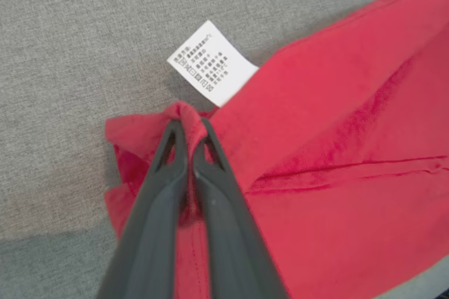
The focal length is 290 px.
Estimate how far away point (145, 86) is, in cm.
16.1
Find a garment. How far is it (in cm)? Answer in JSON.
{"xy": [389, 144], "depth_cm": 19.5}
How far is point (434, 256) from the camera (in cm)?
19.5
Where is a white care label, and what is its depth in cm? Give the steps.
Position in the image: (208, 61)
Edges: (192, 85), (231, 45)
Span in the image = sqrt((231 - 192)^2 + (85 - 45)^2) = 56 px
Physical span ≈ 2.6 cm
Distance from the camera = focal length * physical span / span in the image = 290 * 2.6 / 56 = 13.5 cm
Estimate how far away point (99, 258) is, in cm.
14.9
